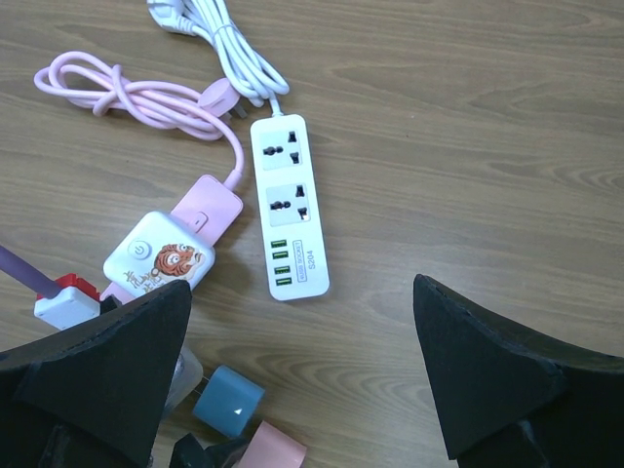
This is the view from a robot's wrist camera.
(1) If the plug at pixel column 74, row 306 rolls and bumps the white power strip, does the white power strip get pushed right or left as the camera sees it?
A) right B) left
Solution: A) right
(2) With +z pointing forward from the camera, does the plug have the greater z coordinate compared with the white power strip?
A) yes B) no
Solution: B) no
(3) If the camera had to face the plug squarely, which way would it rotate, right or left?
A) left B) right
Solution: A) left
